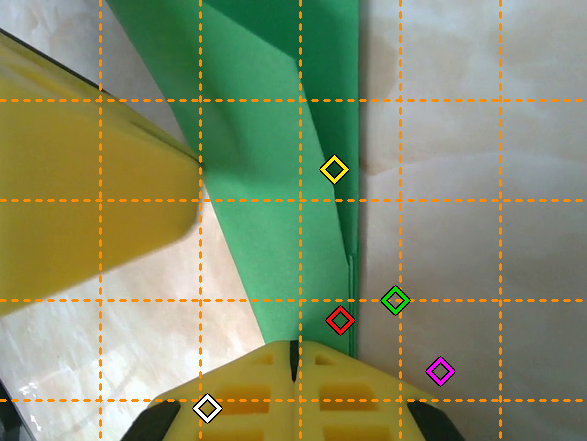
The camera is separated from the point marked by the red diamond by 85 millimetres.
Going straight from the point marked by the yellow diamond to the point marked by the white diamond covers 53 millimetres.
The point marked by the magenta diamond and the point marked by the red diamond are 24 millimetres apart.
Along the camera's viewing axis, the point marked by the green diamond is 78 millimetres out.
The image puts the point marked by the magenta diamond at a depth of 75 millimetres.
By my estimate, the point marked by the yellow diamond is 80 millimetres from the camera.
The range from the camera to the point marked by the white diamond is 63 millimetres.
